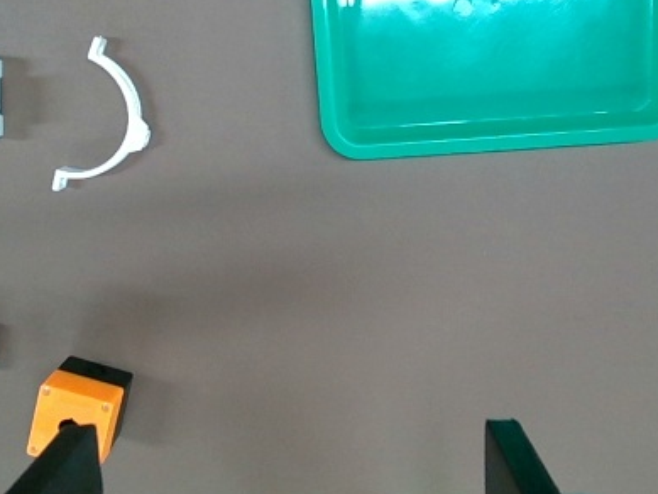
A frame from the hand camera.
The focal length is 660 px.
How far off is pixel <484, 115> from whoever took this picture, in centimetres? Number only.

60.5

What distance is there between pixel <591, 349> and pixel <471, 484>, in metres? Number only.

0.194

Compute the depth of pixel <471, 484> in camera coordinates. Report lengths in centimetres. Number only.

71.5

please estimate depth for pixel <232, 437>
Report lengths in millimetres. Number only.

711

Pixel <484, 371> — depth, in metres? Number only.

0.678

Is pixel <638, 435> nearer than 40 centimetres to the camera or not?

no

